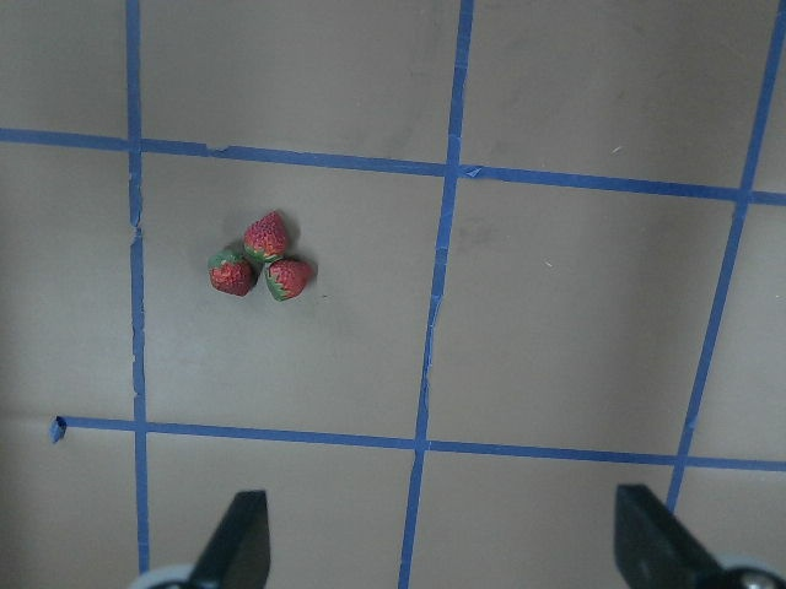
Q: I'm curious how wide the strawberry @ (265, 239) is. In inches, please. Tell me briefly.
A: My estimate is 1.4 inches.
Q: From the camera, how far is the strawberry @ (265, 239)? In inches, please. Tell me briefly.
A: Roughly 16.9 inches.
